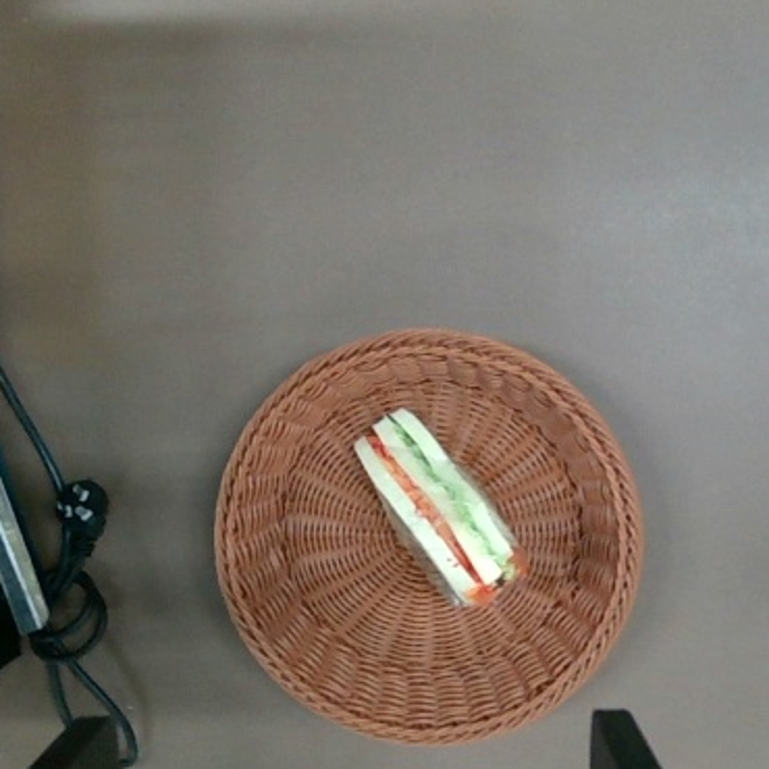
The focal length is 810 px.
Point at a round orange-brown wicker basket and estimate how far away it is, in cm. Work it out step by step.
Pixel: (300, 628)
Edges: (215, 537), (641, 537)
Span in pixels = 641 - 215 = 426 px
Actual span ≈ 29.2 cm
Distance = focal length * actual span / span in pixels = 810 * 29.2 / 426 = 55.5 cm
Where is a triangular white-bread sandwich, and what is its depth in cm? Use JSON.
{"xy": [435, 508], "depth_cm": 51.3}
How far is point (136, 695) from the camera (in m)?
0.625
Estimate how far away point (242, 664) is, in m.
0.620
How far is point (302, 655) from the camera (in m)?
0.582
